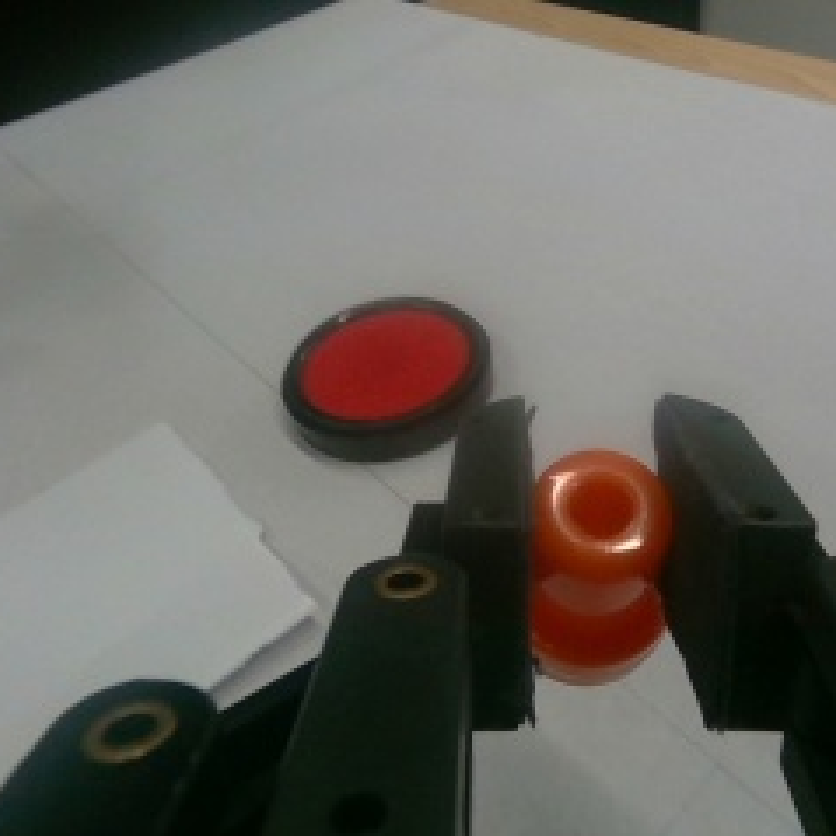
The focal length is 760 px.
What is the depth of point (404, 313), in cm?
26.9
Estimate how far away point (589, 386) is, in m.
0.251
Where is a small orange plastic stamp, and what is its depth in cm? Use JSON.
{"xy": [603, 508], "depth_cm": 9.2}
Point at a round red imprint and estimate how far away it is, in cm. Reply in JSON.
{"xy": [390, 358], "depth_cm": 25.3}
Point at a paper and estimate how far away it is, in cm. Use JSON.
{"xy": [124, 585], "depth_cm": 21.1}
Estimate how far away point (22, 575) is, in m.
0.218
